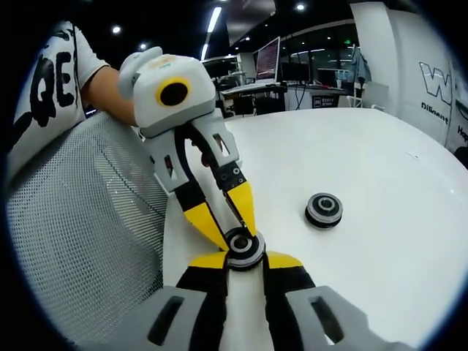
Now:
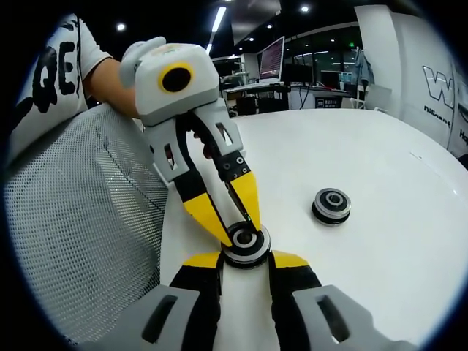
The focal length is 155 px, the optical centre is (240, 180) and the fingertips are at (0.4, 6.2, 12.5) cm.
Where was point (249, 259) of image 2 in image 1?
[245, 263]
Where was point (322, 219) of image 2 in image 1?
[315, 223]
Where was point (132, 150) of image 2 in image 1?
[131, 155]
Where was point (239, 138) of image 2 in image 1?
[235, 149]
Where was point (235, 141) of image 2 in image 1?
[231, 152]
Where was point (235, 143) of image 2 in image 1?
[231, 154]
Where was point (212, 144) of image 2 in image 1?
[209, 154]
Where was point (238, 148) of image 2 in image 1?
[234, 158]
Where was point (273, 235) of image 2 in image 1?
[268, 237]
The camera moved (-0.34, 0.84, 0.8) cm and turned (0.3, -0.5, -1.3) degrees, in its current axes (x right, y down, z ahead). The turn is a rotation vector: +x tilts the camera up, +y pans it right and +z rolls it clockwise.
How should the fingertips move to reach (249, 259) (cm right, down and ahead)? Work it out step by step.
Same point in image 1: (245, 263)
Lens distortion: small
Corrected for the turn = (245, 263) rotated by (-0.3, 0.5, 1.3) degrees = (244, 264)
Shift in x = 244 - 249 = -5 px, too small to triangulate
Depth ≈ 10.8 cm
Right of the camera ≈ 0.7 cm
Down from the camera ≈ 6.1 cm
From the fingertips = (right, down, depth) - fingertips = (0.7, 6.1, 10.8) - (0.4, 6.2, 12.5) = (0.3, -0.1, -1.7) cm
Between the fingers? yes
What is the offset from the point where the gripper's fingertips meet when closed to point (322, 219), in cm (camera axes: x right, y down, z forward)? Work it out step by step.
Same point in image 1: (315, 223)
Lens distortion: too large to triangulate
Depth ≈ 13.5 cm
Right of the camera ≈ 8.1 cm
Down from the camera ≈ 3.9 cm
From the fingertips = (right, down, depth) - fingertips = (8.1, 3.9, 13.5) - (0.4, 6.2, 12.5) = (7.7, -2.3, 1.0) cm
Between the fingers? no
